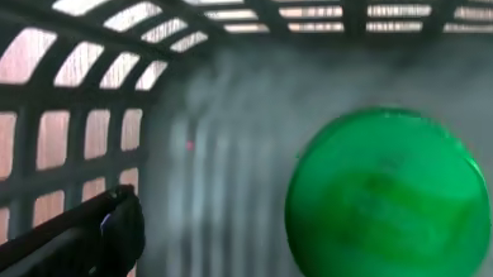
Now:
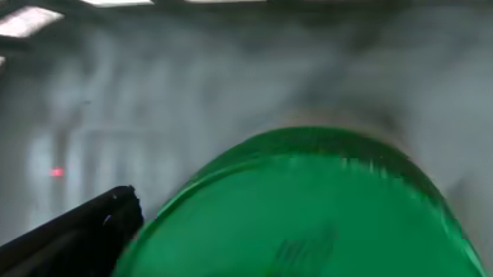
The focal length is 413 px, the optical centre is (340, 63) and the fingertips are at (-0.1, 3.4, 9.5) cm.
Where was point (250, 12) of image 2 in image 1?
[329, 40]
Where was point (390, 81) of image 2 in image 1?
[424, 93]
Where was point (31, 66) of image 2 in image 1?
[178, 71]
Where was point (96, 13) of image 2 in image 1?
[229, 37]
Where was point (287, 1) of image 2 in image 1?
[357, 32]
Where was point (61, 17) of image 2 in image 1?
[207, 39]
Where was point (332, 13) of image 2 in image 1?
[385, 41]
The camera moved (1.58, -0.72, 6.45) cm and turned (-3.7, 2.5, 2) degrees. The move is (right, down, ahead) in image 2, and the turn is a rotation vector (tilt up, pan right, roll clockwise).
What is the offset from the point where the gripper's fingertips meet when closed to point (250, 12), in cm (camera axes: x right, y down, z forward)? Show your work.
Same point in image 1: (329, 40)
Lens distortion: small
Without the rotation = (329, 40) rotated by (3.7, -2.5, -2) degrees = (310, 14)
Disparity in x = 310 - 250 = 60 px
Pixels from centre = 310 - 340 = -30 px
Depth = (focal length * move right - pixels from centre * move ahead) / disparity = (413 * 1.58 - (-30) * 6.45) / 60 = (652.54 - (-193.5)) / 60 = 846.04 / 60 = 14.1 cm
Right of the camera = (x - centre x) * depth / focal length = (250 - 340) * 14.1 / 413 = -3.1 cm
Down from the camera = (y - centre y) * depth / focal length = (12 - 63) * 14.1 / 413 = -1.7 cm
Offset = (right, down, depth) - fingertips = (-3.1, -1.7, 14.1) - (-0.1, 3.4, 9.5) = (-3.0, -5.1, 4.6) cm
Between the fingers? no
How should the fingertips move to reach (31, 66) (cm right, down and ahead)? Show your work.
Same point in image 1: (178, 71)
Lens distortion: small
Without the rotation = (178, 71) rotated by (3.7, -2.5, -2) degrees = (157, 50)
Disparity in x = 157 - 31 = 126 px
Pixels from centre = 157 - 340 = -183 px
Depth = (focal length * move right - pixels from centre * move ahead) / disparity = (413 * 1.58 - (-183) * 6.45) / 126 = (652.54 - (-1180.35)) / 126 = 1832.89 / 126 = 14.5 cm
Right of the camera ~ -11.0 cm
Down from the camera ~ 0.1 cm
Offset = (right, down, depth) - fingertips = (-11.0, 0.1, 14.5) - (-0.1, 3.4, 9.5) = (-10.9, -3.3, 5.0) cm
Between the fingers? no
